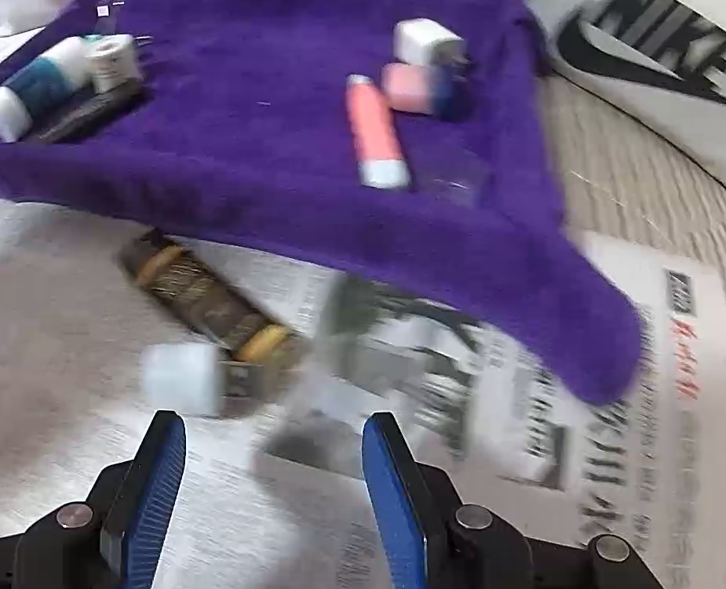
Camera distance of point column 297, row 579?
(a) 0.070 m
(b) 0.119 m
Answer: (b) 0.119 m
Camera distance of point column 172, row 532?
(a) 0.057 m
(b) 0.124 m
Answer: (b) 0.124 m
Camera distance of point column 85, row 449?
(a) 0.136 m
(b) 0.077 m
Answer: (a) 0.136 m
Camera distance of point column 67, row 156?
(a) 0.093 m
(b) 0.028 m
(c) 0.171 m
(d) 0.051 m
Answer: (c) 0.171 m
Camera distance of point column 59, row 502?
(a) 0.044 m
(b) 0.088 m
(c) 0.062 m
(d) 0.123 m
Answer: (d) 0.123 m
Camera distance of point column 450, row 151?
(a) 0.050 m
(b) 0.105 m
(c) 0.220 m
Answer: (c) 0.220 m
